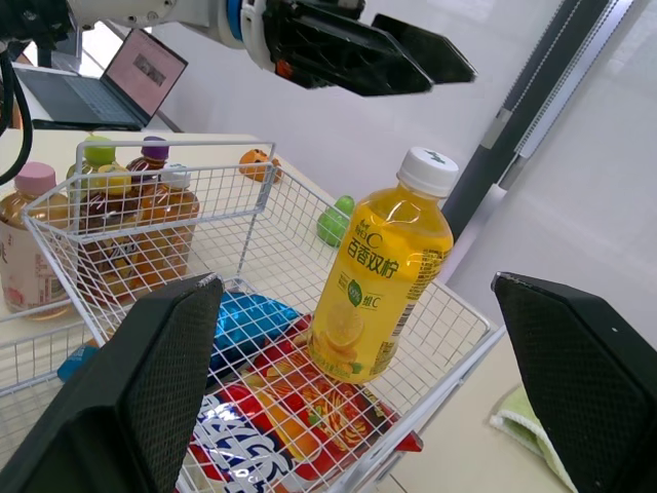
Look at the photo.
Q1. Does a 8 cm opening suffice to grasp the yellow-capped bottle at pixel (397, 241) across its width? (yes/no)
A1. yes

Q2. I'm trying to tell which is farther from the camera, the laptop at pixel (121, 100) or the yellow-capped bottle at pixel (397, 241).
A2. the laptop

